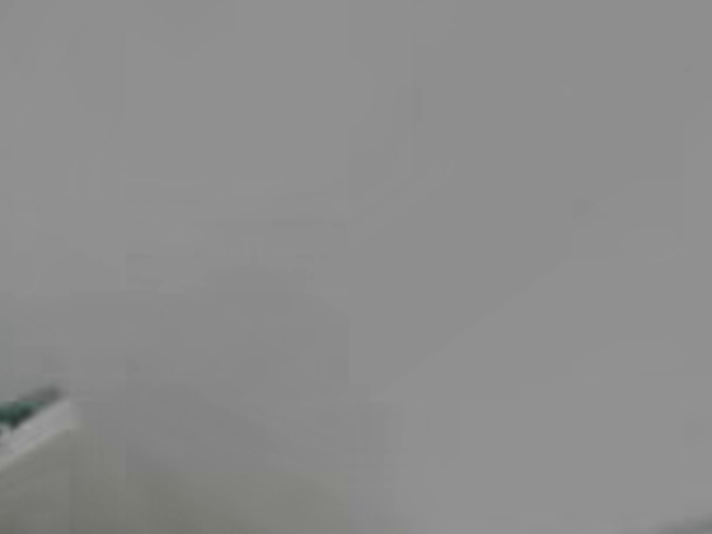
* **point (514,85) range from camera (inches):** 27
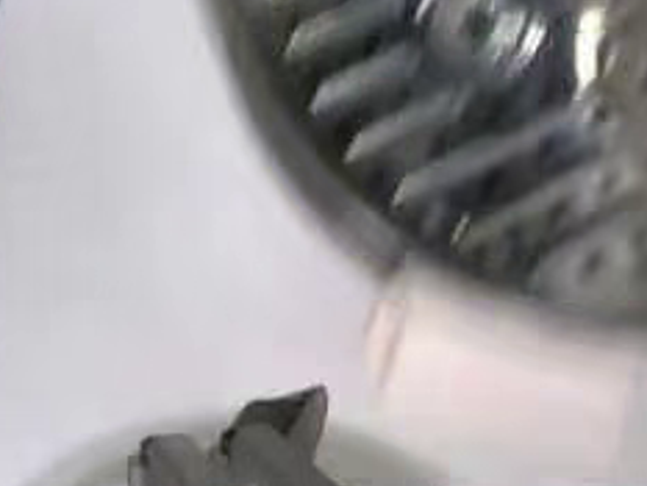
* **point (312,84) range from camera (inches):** 14
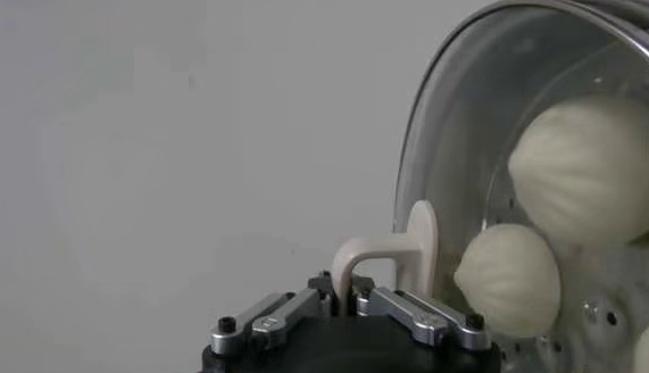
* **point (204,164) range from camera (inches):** 19
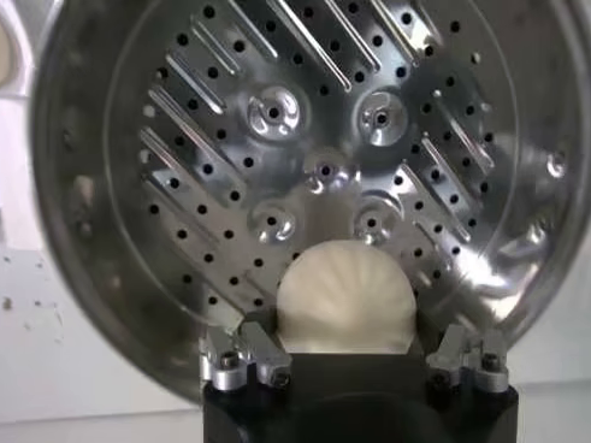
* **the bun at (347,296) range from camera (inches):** 9
